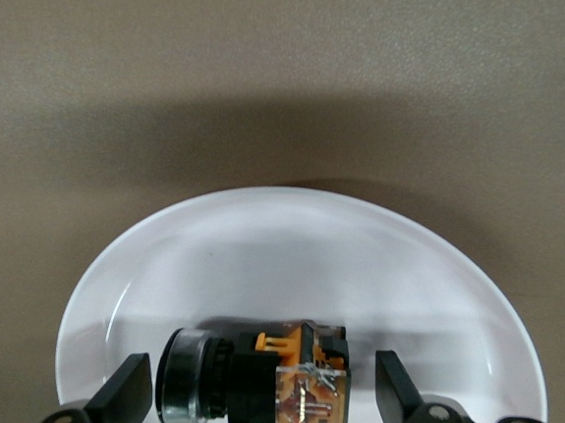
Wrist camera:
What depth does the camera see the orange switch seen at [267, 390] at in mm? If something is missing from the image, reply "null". 129 mm
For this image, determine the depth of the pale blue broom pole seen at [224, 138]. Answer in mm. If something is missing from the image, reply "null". null
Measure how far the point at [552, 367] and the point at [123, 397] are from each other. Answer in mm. 159 mm
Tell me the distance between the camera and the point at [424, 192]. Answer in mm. 132 mm
